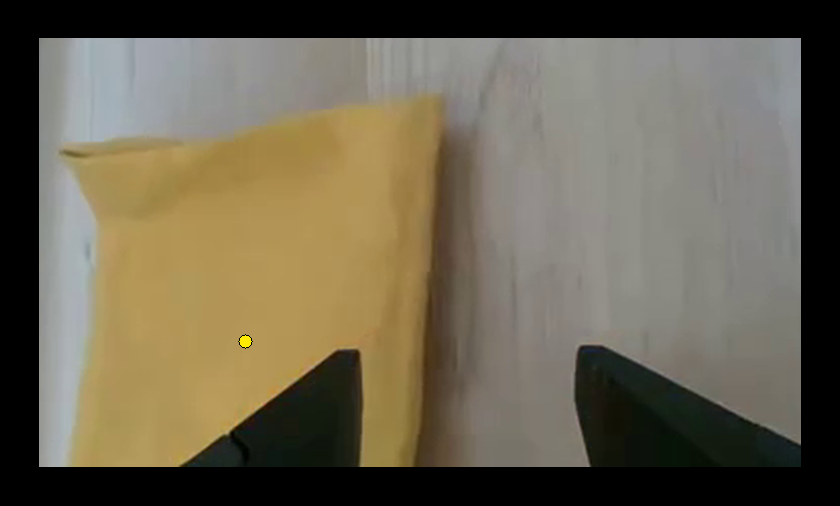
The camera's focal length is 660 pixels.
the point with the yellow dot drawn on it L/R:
Left.
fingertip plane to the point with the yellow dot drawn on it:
5cm.
